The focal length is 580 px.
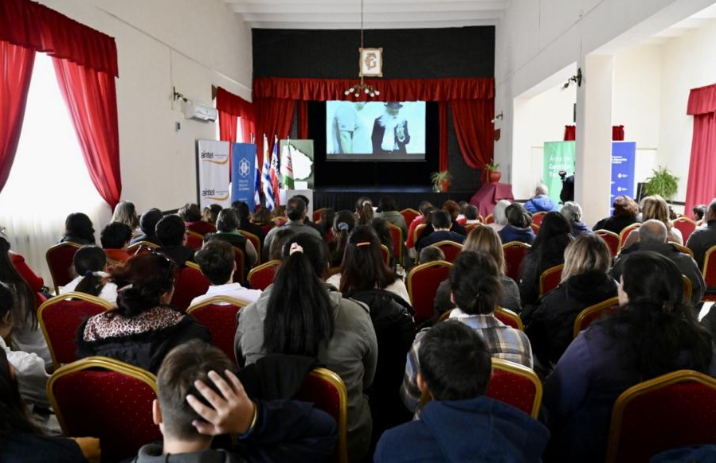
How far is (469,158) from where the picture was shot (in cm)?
1466

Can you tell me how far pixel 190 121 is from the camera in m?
10.1

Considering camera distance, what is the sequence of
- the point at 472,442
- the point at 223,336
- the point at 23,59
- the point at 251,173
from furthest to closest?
the point at 251,173, the point at 23,59, the point at 223,336, the point at 472,442

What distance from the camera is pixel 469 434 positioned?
1270 millimetres

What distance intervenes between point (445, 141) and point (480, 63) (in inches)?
80.8

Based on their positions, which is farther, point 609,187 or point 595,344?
point 609,187

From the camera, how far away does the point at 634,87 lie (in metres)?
12.9

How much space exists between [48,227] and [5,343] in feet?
13.6

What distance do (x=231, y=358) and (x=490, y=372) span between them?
1793mm

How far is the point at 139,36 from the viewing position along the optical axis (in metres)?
7.97

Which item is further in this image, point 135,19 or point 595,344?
point 135,19

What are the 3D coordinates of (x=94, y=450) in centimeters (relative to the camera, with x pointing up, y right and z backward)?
(-61, -73, -163)

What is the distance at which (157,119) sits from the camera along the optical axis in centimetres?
862

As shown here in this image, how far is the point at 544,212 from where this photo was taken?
7.63m

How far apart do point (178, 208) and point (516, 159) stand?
698 cm

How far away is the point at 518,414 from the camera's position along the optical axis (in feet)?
4.29

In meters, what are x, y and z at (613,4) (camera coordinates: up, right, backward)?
(2.64, 2.97, -6.78)

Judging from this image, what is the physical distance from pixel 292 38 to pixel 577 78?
8154 mm

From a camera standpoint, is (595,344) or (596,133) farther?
(596,133)

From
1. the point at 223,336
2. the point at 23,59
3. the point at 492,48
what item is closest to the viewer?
the point at 223,336

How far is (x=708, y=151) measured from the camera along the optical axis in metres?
11.1

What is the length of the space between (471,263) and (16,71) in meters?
4.86

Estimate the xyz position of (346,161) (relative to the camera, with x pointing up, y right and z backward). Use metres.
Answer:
(1.89, -0.30, -15.87)
